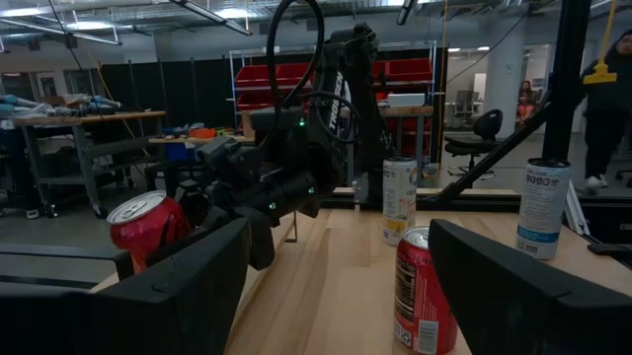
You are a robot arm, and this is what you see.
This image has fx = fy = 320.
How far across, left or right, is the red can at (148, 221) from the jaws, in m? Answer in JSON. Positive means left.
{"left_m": 0.162}
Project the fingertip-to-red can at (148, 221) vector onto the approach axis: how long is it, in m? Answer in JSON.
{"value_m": 0.157}
